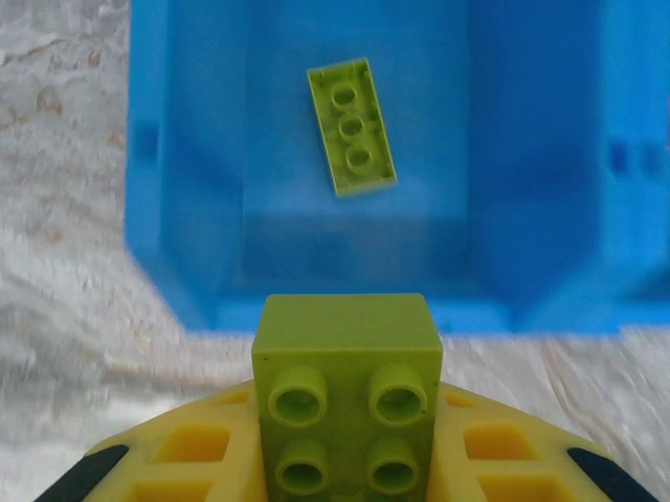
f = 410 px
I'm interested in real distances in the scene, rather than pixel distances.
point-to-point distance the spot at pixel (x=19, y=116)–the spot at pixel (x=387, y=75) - 0.20 metres
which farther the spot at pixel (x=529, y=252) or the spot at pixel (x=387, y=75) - the spot at pixel (x=387, y=75)
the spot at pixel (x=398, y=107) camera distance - 0.23 metres
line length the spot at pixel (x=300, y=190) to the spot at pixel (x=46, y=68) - 0.16 metres
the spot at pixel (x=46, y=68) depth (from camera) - 0.22 metres
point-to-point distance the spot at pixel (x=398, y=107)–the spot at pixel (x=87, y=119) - 0.17 metres
